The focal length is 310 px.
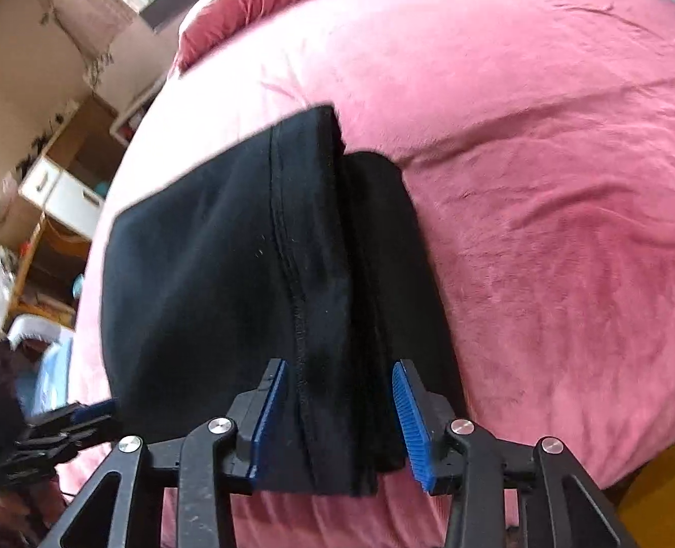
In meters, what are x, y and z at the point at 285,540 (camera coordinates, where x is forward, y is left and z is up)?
(0.145, 0.035, -0.172)

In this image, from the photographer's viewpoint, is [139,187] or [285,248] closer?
[285,248]

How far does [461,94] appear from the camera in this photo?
0.242m

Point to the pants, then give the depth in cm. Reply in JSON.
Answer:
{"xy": [221, 284], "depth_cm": 17.3}

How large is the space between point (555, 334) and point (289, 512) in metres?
0.194

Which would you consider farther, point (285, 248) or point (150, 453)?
point (285, 248)

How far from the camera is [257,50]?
1.824 feet

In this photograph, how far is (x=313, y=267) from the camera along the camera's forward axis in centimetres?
15.5

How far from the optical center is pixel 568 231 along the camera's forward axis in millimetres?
159

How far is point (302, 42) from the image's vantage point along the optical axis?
0.471 metres

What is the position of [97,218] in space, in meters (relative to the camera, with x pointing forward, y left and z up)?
(1.322, 1.319, 0.317)

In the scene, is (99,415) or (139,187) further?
(139,187)

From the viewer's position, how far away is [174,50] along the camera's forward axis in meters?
1.309

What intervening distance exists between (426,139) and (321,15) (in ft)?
1.903

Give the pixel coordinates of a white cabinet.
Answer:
(62, 193)

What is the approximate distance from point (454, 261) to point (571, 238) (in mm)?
82

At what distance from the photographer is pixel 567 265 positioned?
152 millimetres

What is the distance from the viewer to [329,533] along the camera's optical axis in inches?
5.48
